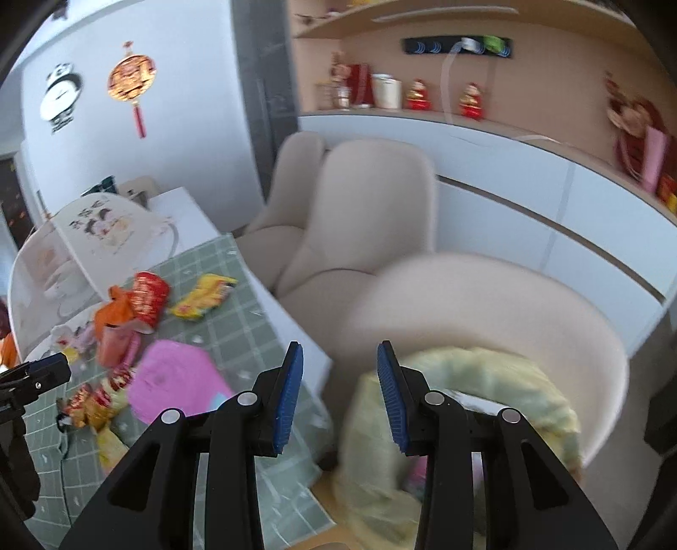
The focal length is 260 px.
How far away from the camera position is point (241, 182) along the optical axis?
79.64 inches

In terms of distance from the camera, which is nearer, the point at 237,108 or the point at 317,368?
the point at 317,368

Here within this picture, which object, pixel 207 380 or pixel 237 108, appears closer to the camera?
pixel 207 380

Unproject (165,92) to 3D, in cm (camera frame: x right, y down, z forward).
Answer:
(-127.5, -140.7, 119.2)

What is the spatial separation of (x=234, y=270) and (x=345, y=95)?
1.118 metres

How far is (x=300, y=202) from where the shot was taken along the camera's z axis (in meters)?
1.065

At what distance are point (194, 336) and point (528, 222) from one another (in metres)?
0.813

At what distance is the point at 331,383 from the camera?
29.1 cm

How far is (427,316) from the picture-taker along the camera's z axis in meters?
0.252

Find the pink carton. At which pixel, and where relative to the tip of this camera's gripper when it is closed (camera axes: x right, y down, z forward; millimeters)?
(178, 385), offset (-132, 46, 43)

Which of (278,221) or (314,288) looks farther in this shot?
(278,221)

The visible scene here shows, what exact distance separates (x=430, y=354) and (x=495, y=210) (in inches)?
24.45

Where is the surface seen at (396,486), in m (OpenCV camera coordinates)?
(0.040, 0.144, 0.143)

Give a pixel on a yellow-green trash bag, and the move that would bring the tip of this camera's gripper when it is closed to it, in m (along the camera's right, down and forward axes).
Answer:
(486, 372), offset (0.140, 0.048, 0.083)

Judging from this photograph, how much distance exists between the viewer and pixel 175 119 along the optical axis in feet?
4.533

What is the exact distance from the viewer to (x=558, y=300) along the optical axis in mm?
189

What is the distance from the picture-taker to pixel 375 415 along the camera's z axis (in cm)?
18.9

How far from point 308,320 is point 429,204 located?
1.618 feet

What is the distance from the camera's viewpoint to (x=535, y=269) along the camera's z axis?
0.613 meters

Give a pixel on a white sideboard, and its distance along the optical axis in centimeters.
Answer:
(529, 178), 51.3 centimeters
